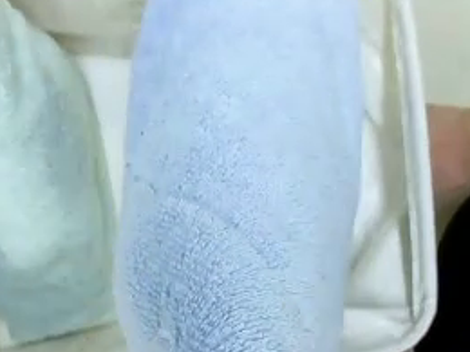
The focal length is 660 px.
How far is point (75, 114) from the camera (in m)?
0.331
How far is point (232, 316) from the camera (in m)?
0.137
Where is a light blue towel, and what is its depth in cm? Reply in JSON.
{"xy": [241, 231], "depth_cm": 14.7}
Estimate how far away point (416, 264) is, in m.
0.364
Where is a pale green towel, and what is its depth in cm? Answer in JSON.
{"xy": [13, 165], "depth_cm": 28.4}
